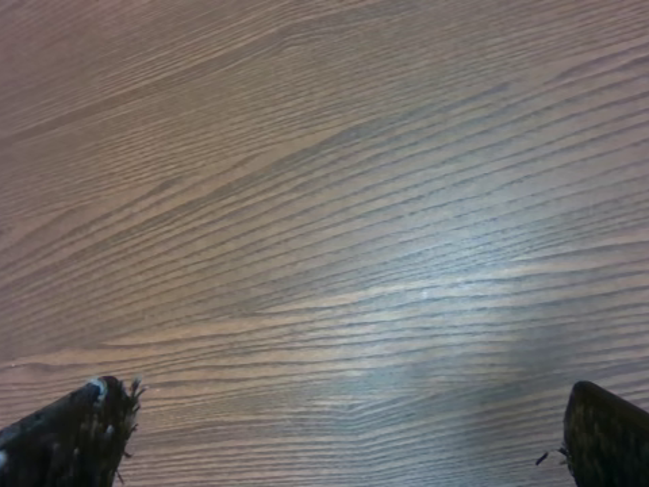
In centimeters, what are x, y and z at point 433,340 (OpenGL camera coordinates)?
(7.1, -6.2, -27.9)

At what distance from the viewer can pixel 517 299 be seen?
0.27 metres

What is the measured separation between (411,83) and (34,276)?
356 mm

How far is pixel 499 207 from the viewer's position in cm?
27.9

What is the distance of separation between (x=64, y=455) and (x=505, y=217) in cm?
26.4

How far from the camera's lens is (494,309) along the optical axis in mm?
270

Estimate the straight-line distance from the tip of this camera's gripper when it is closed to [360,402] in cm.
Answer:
20.6

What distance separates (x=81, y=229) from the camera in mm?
388

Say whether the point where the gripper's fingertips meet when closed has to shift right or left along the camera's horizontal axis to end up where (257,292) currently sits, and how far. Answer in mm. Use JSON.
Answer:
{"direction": "left", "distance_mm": 54}

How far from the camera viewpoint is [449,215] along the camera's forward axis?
28.9cm

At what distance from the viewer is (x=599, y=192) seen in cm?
26.1

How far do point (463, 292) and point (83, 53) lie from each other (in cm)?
40.8

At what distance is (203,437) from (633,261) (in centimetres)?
30.8

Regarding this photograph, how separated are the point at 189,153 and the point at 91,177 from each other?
99mm

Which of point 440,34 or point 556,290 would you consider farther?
point 440,34

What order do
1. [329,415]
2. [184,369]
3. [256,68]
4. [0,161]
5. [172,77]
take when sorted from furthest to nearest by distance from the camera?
[0,161], [172,77], [256,68], [184,369], [329,415]

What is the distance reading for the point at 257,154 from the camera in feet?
1.13

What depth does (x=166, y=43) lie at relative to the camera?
1.294 ft

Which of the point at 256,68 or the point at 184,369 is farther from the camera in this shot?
the point at 256,68

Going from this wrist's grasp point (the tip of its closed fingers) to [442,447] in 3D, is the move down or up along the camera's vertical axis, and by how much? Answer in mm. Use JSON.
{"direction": "down", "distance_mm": 92}

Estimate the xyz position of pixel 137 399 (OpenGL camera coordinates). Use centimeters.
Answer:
(-14.1, -11.9, -34.2)

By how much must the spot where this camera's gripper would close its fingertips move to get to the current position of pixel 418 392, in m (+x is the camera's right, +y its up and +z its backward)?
(0.054, -0.061, -0.182)

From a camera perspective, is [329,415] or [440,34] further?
[440,34]

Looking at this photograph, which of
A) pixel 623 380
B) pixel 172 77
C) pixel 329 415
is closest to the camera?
pixel 623 380

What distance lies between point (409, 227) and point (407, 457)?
0.15m

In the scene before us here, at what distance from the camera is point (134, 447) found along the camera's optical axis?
336 mm

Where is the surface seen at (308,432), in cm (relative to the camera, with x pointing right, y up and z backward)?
(-1.0, -12.7, -29.5)
